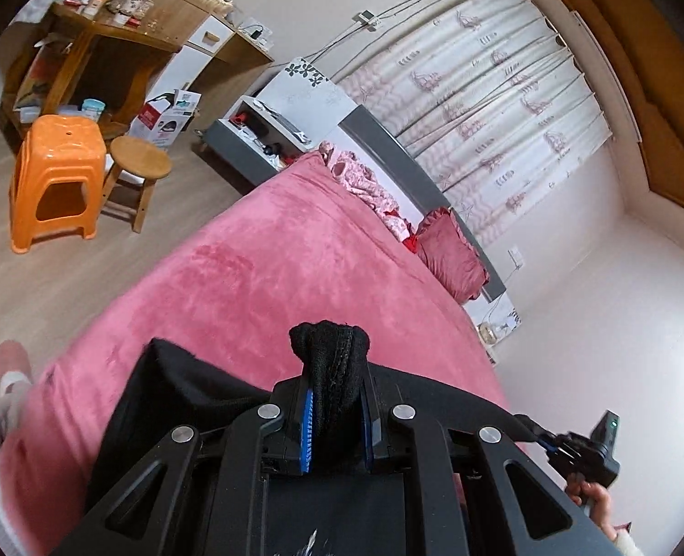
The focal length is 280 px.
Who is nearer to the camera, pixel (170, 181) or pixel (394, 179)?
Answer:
Pixel (170, 181)
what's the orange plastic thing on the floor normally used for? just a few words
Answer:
sitting on
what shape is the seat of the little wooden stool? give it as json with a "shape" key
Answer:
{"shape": "round"}
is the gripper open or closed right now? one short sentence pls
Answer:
it's closed on a bunched-up bit of black fabric.
